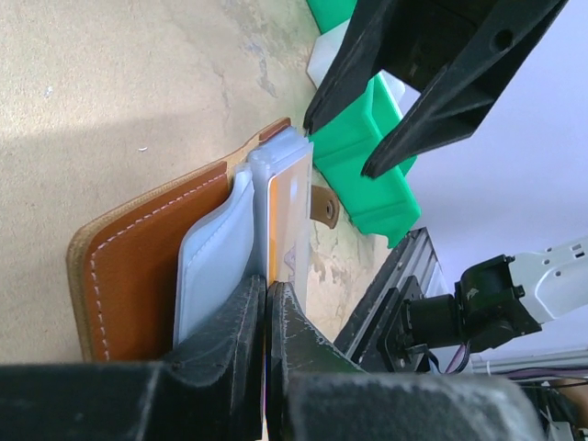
(1) Which is the more distant of the spot at <507, 209> and the spot at <185, 32>? Answer in a sentence.
Solution: It would be the spot at <507, 209>.
(2) farther from camera: the spot at <153, 163> or the spot at <551, 233>? Tell me briefly.
Solution: Probably the spot at <551, 233>.
(3) Measure how far the spot at <311, 39> and the spot at <551, 233> are from each other. Tell me briefly.
Solution: Approximately 52.0 centimetres.
